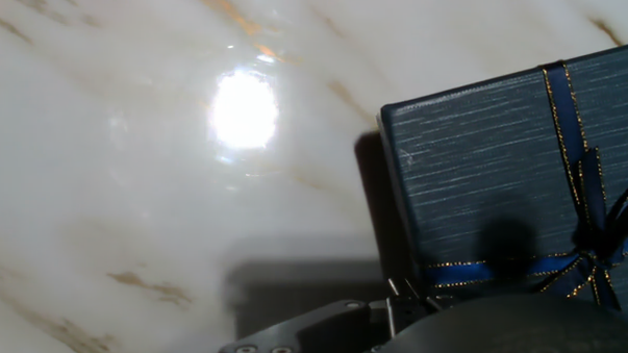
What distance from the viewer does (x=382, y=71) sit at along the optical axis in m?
0.276

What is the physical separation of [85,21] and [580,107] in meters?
0.246

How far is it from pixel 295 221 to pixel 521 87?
0.136 m

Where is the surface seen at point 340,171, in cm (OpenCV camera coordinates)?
(1.5, -0.3, 27.1)

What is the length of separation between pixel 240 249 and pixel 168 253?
3.8cm

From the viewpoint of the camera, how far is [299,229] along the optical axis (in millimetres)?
267

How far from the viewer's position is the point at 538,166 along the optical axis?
0.200m

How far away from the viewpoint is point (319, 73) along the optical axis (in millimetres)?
271

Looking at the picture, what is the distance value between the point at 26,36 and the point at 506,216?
25.2 centimetres

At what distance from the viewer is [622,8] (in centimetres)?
29.9

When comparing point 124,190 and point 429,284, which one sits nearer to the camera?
point 429,284

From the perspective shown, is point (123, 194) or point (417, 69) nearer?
point (123, 194)

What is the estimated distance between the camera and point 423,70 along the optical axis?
28.0cm

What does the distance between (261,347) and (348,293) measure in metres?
0.165

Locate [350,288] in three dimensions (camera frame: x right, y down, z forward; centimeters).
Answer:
(2.1, 6.5, 27.1)

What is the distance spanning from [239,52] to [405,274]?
159 mm

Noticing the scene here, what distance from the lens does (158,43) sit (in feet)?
0.851

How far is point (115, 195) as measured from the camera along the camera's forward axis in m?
0.254

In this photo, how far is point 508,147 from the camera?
0.660 ft

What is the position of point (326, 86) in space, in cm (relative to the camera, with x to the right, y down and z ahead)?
(0.7, -5.2, 27.1)

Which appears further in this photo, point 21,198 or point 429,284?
point 21,198
